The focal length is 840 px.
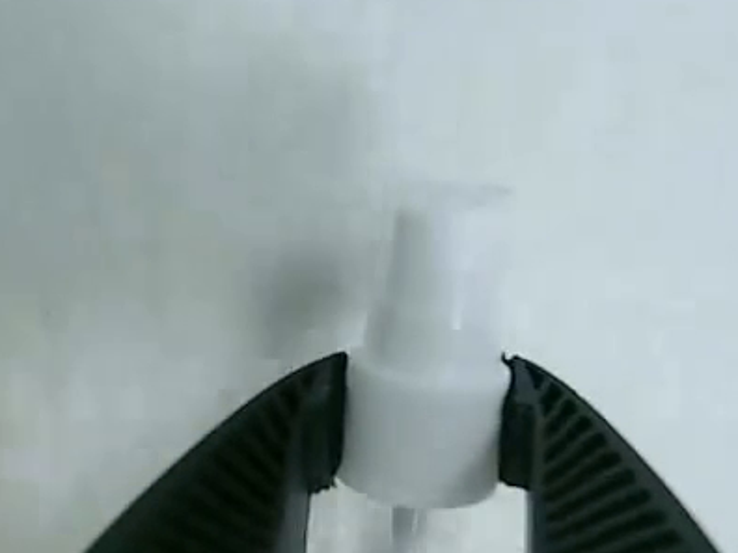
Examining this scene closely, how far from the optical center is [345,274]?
156mm

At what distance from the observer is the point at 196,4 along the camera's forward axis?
152 millimetres

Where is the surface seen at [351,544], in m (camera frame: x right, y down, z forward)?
(-0.003, 0.050, 0.156)

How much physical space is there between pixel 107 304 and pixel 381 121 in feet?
0.195

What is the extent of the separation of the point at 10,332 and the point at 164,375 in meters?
0.028

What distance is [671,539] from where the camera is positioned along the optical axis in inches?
3.69

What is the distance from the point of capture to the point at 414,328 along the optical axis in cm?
12.6

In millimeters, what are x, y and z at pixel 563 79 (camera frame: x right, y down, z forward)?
(36, -36, 153)

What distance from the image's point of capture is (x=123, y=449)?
15.8 centimetres

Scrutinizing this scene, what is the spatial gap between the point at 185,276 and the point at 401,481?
58 millimetres

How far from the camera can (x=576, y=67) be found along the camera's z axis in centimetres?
15.3

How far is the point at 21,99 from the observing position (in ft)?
0.502

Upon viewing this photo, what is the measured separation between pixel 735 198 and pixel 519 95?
0.046 metres

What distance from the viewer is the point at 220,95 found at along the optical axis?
0.503 ft

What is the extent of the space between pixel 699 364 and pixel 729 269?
0.019m

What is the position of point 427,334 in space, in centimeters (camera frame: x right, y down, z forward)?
(0.9, 0.9, 12.6)

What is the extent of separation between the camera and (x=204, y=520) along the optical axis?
0.101m

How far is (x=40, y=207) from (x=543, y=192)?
3.55 inches
